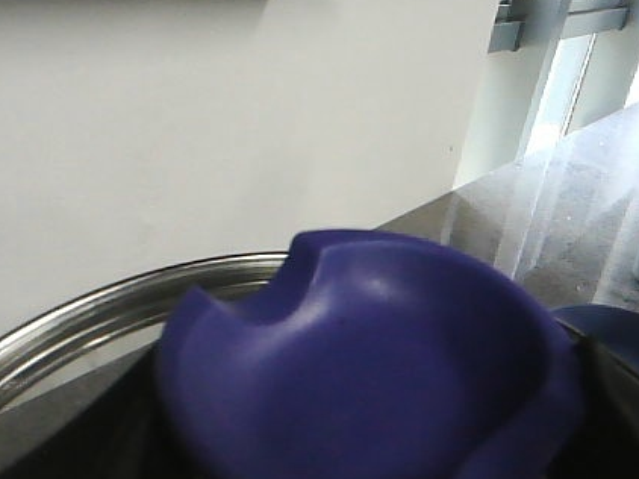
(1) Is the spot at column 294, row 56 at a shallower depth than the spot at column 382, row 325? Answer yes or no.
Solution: no
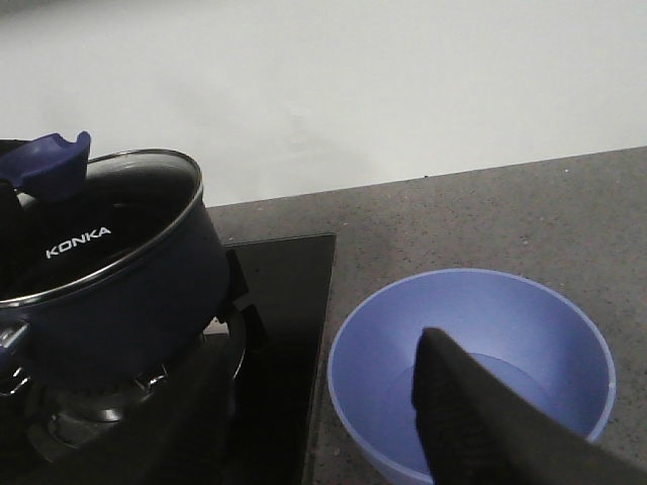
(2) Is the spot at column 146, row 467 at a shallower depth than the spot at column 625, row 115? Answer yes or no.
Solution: yes
